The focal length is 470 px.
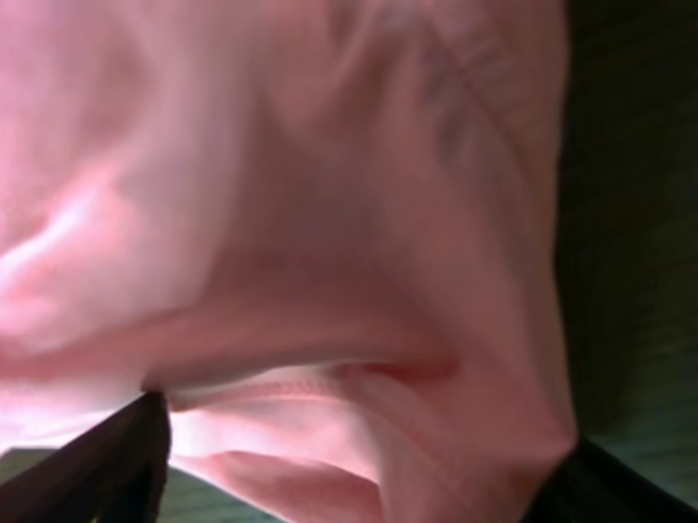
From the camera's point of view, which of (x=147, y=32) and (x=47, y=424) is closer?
(x=147, y=32)

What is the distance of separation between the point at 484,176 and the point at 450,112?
0.013 metres

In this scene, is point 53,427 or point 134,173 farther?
point 53,427

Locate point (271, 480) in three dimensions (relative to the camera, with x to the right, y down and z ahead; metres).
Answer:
(-0.019, 0.053, 0.114)

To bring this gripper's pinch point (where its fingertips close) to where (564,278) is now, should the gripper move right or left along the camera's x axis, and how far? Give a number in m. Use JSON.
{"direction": "right", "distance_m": 0.044}

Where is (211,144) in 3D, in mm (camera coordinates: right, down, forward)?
(-28, -23, 94)

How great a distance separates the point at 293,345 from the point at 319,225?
2.6cm

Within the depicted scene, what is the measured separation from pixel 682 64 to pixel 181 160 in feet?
0.305

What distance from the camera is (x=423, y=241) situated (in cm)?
8.8

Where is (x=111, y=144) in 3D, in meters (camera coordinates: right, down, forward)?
(-0.052, -0.026, 0.101)

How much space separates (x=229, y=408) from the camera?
0.107 meters

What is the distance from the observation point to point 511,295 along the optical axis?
0.087m

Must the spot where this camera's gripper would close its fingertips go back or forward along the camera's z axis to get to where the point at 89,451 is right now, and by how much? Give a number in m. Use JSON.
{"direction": "back", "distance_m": 0.028}

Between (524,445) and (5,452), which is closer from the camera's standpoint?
(524,445)

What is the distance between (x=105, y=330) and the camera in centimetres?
11.4

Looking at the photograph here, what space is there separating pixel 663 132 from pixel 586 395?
0.168 ft

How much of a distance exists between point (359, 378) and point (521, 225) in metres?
0.043

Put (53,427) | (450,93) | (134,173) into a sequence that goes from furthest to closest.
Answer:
(53,427) → (134,173) → (450,93)

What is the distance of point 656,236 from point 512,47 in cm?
4.3

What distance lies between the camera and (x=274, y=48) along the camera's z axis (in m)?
0.085

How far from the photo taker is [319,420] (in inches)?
3.99

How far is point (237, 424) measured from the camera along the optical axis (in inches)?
4.29

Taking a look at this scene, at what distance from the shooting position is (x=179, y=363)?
10.7 centimetres

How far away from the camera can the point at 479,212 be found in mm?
85

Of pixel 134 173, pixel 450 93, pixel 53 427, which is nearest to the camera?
pixel 450 93

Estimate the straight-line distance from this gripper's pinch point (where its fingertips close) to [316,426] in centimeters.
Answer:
0.9

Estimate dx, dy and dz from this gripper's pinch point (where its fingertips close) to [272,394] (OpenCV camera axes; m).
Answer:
(-0.014, -0.005, 0.008)
